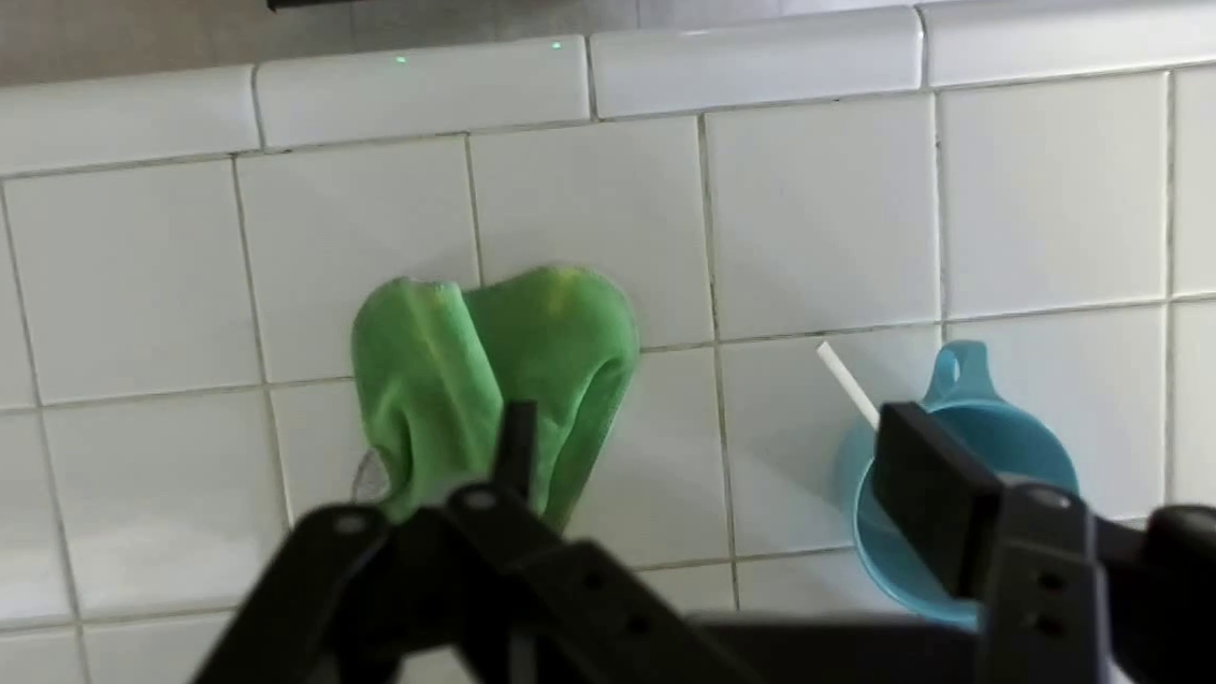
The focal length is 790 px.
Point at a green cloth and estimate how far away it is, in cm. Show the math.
Position in the image: (533, 338)
Endpoints: (359, 398), (621, 398)
Apparent size = 621 − 359 = 262 px
Actual size ≈ 12.7 cm
Distance from the camera = focal length × actual size / apparent size = 790 × 12.7 / 262 = 38.3 cm
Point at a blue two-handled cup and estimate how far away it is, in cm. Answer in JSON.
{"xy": [996, 430], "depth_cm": 36.1}
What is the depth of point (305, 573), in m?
0.10
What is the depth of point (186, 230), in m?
0.38
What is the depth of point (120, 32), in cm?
117.3
